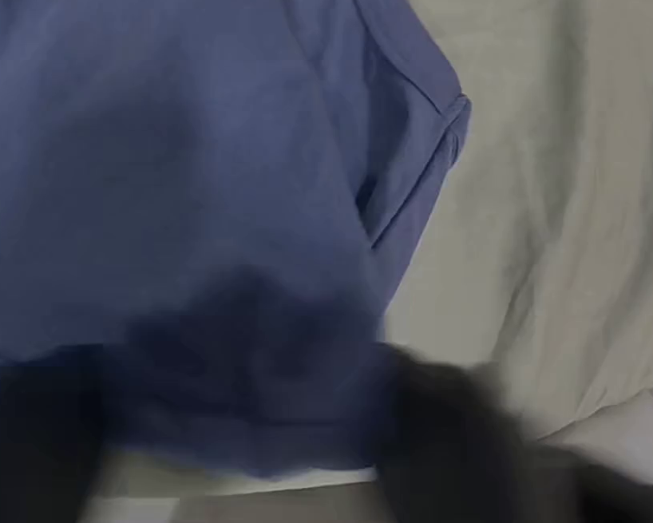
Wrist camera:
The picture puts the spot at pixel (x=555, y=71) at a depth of eight inches.
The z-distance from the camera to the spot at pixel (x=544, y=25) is eight inches.
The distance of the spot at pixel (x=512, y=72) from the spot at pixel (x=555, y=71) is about one inch.
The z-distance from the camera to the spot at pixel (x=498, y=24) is eight inches.
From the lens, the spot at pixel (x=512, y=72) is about eight inches away.
